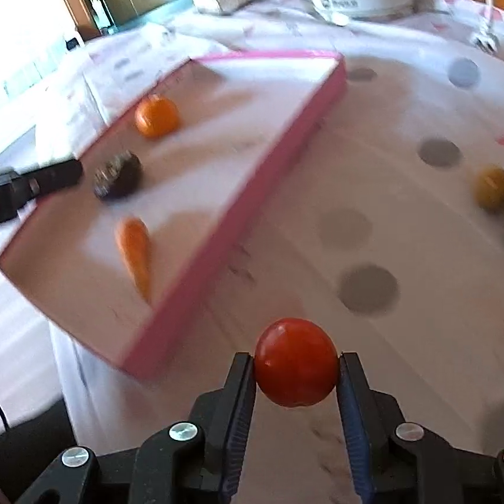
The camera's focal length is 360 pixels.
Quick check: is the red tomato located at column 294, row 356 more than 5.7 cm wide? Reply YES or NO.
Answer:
NO
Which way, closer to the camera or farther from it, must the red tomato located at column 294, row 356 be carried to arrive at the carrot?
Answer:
farther
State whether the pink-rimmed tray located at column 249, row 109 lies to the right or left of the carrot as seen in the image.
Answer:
right
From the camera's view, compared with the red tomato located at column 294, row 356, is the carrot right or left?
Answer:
left
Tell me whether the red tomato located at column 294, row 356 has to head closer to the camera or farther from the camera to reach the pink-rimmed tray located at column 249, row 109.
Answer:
farther
